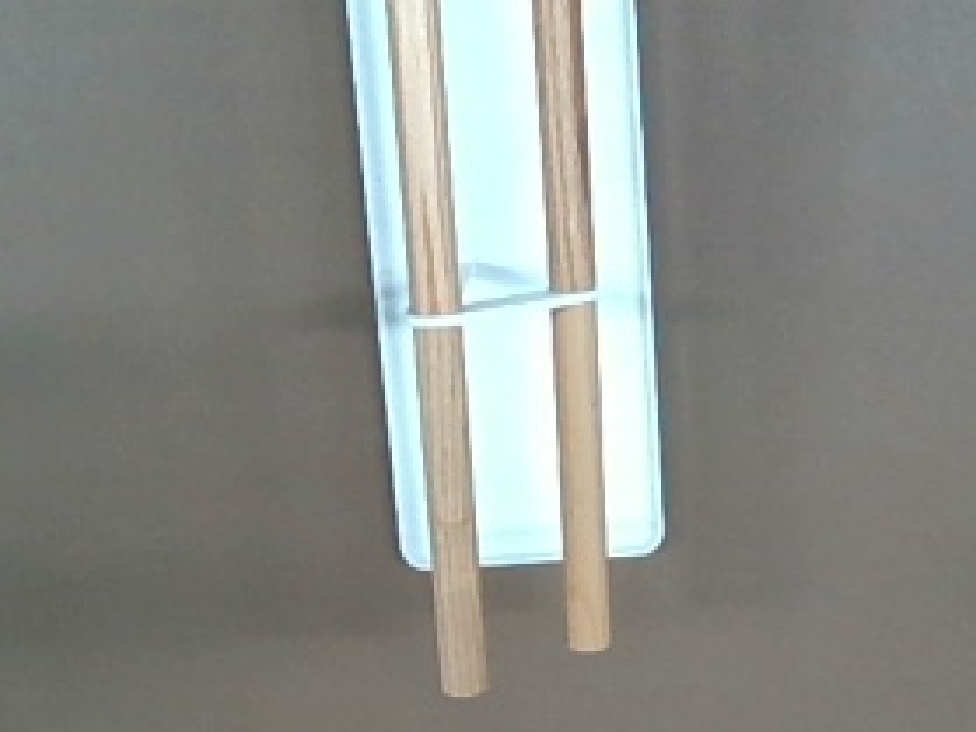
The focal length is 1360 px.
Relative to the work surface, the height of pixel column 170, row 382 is zero millimetres.
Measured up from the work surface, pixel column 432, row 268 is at one hundred twenty-eight millimetres.
